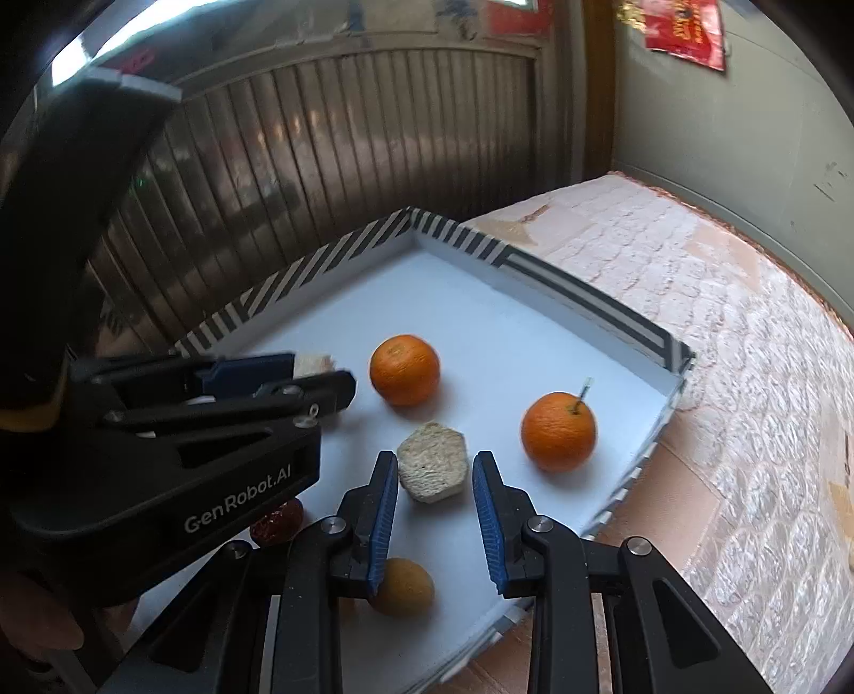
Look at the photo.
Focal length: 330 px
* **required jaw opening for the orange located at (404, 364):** 32 millimetres
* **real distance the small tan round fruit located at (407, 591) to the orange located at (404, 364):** 93 millimetres
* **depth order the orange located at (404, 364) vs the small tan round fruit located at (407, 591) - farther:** the orange
